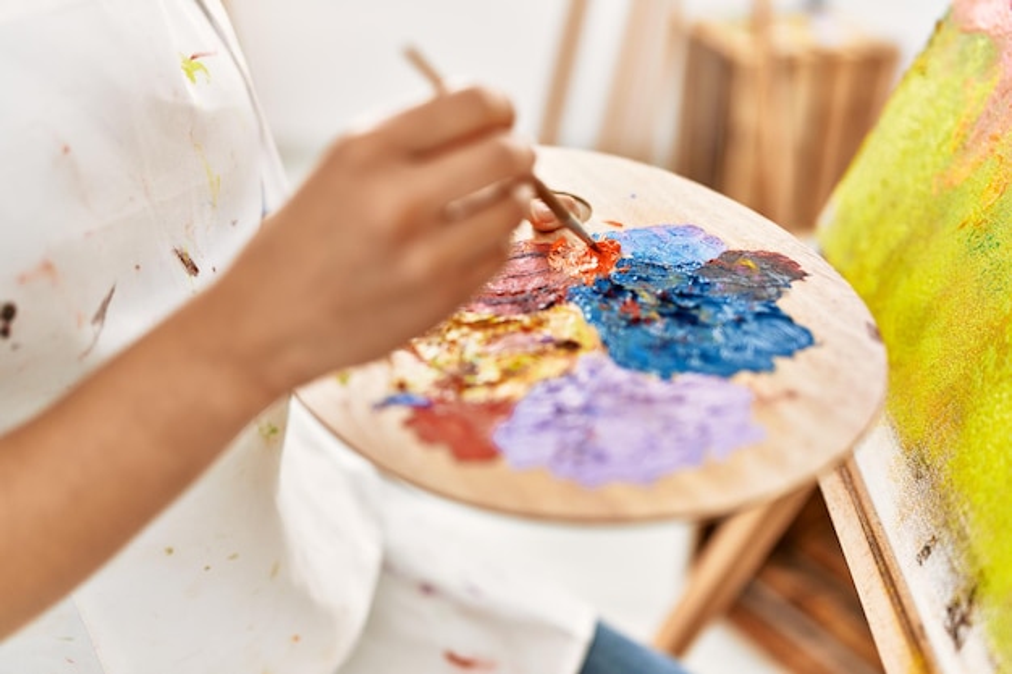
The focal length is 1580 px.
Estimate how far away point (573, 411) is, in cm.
65.1
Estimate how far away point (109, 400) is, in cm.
58.4
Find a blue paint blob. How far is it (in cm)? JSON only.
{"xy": [694, 306], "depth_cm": 71.0}
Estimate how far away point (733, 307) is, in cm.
70.9
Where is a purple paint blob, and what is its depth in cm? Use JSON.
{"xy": [626, 422], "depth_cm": 64.4}
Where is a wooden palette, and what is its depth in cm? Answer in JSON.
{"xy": [715, 487], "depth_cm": 61.7}
